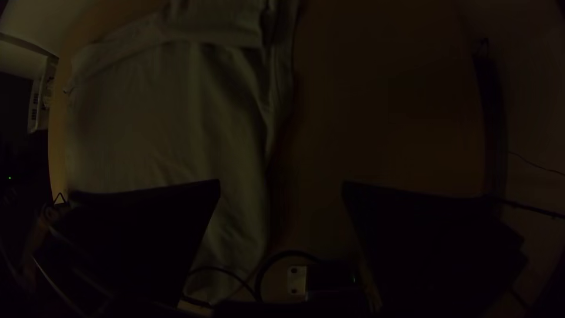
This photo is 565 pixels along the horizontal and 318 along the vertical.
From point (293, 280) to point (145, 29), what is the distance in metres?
0.468

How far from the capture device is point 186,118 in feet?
0.826

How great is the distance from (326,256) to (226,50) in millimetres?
300

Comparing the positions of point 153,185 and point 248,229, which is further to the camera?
point 153,185

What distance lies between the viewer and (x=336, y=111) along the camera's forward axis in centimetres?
22.7

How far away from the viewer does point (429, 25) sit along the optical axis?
211 mm

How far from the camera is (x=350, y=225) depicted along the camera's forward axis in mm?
218

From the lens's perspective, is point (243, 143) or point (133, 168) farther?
point (133, 168)

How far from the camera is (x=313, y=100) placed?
0.232 meters

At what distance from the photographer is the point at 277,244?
0.228m

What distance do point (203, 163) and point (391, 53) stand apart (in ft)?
0.922

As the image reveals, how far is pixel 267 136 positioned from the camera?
0.224m

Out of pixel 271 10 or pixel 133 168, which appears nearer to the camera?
pixel 271 10

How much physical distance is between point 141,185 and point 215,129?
17.0 cm

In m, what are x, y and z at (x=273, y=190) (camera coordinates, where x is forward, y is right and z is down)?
(0.233, -0.010, 0.066)

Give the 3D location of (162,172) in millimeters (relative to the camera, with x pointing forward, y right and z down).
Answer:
(255, -173, 55)

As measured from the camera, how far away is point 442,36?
0.208 metres
